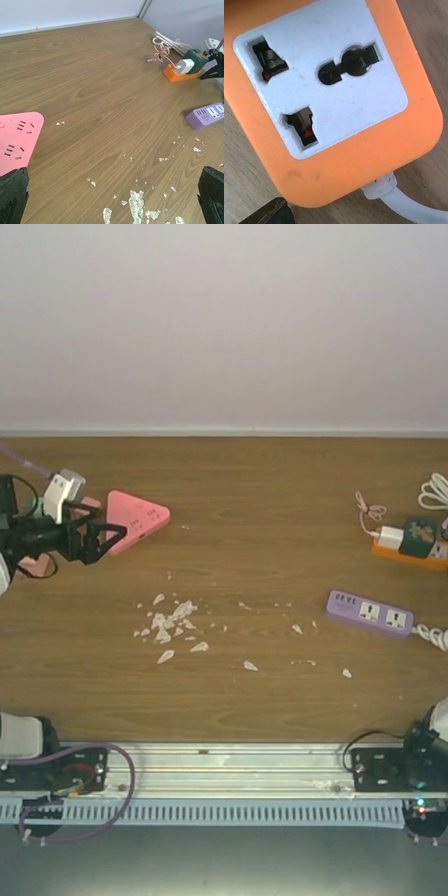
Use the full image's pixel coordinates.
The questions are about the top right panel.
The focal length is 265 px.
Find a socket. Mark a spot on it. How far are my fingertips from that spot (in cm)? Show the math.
Where the fingertips would meet: at (376, 211), depth ≈ 9.6 cm
Socket: at (333, 91), depth ≈ 6.5 cm
Ahead = object depth − fingertip depth = 6.5 − 9.6 = -3.1 cm
Right of the fingertips ≈ -1.1 cm
Down from the fingertips ≈ -4.0 cm
Total distance = √(ahead² + right² + down²) = √((-3.1)² + (-1.1)² + (-4.0)²) = 5.2 cm
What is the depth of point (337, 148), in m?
0.065
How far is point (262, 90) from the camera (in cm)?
6.3
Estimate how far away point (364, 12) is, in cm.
6.4
